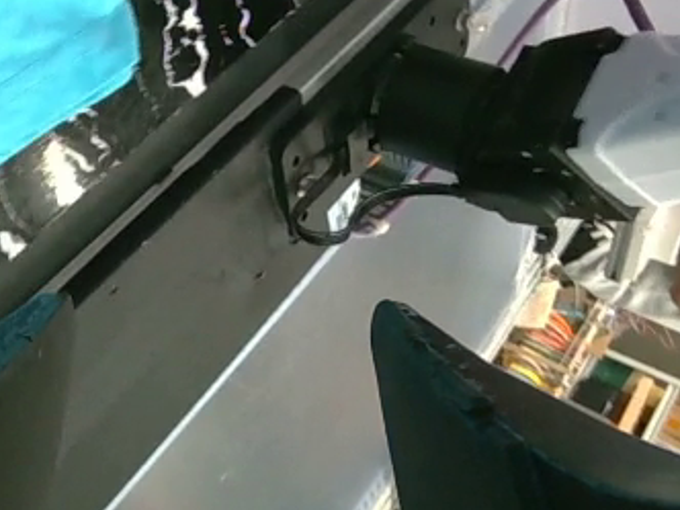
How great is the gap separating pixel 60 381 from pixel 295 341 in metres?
0.367

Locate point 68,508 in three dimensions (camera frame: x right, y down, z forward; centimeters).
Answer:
(-12.5, 11.7, 36.0)

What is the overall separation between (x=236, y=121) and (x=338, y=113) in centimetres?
6.7

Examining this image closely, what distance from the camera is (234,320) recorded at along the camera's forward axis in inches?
16.69

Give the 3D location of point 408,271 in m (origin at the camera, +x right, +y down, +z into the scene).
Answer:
(0.050, 0.012, 0.628)

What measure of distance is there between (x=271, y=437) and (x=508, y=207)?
0.726 ft

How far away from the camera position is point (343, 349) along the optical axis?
571mm

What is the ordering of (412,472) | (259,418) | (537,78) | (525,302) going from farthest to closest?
(525,302) > (259,418) > (537,78) > (412,472)

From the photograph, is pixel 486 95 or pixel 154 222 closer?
pixel 154 222

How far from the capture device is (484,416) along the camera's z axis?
0.306ft

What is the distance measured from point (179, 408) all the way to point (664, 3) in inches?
20.27

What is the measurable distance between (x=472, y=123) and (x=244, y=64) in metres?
0.123

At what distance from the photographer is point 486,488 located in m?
0.089

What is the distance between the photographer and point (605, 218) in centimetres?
38.9

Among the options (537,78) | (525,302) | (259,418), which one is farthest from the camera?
(525,302)

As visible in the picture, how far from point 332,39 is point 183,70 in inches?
4.76

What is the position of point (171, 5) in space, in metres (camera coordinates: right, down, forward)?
(-0.066, -0.097, 0.300)

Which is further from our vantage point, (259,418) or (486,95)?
(259,418)

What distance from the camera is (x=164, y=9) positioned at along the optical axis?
0.297 m

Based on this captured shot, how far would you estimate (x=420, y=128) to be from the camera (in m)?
0.431

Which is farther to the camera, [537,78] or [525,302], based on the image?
[525,302]

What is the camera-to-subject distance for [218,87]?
35.1cm

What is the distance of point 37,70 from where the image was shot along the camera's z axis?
244mm
